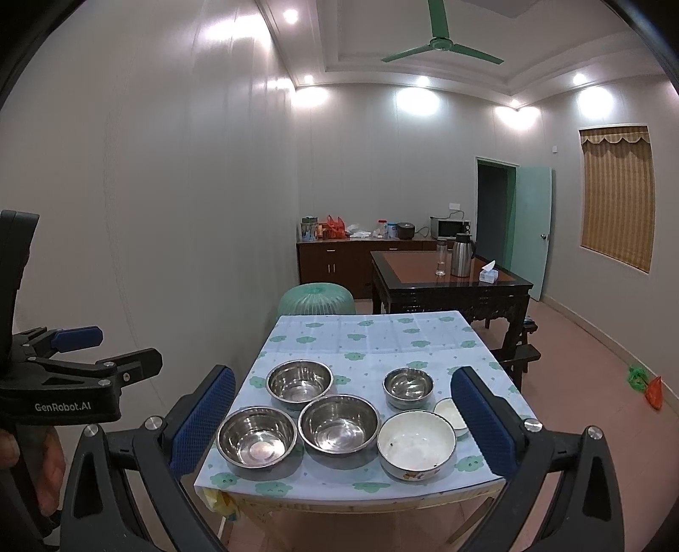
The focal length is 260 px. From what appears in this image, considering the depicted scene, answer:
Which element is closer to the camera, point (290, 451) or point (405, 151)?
point (290, 451)

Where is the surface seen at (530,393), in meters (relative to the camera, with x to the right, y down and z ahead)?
(1.404, 0.752, 1.454)

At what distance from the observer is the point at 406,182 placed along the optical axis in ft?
10.725

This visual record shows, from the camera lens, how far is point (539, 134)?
2.488 meters

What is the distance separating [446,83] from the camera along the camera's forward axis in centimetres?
257.4

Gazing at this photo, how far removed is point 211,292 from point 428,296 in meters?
1.080

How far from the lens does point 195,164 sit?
0.828 metres

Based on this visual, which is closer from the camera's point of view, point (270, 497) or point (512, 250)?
point (270, 497)

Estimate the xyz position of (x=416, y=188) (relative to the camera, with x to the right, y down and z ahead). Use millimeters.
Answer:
(1025, -1432, 3293)

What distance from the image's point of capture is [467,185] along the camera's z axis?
3.264m

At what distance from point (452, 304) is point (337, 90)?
334.7 centimetres

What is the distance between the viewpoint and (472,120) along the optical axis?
9.663ft

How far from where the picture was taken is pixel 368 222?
3.433 metres

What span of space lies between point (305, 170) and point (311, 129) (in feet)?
2.013

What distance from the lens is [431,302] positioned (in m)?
1.361

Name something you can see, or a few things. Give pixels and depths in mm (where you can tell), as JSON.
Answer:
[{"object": "large white bowl", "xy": [416, 444], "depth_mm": 488}, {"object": "small steel bowl", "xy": [408, 387], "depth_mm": 632}, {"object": "light blue cloth", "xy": [374, 335], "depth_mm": 962}, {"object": "small white bowl", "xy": [447, 412]}]

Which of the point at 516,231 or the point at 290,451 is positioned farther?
the point at 516,231

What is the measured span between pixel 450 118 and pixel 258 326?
3750mm
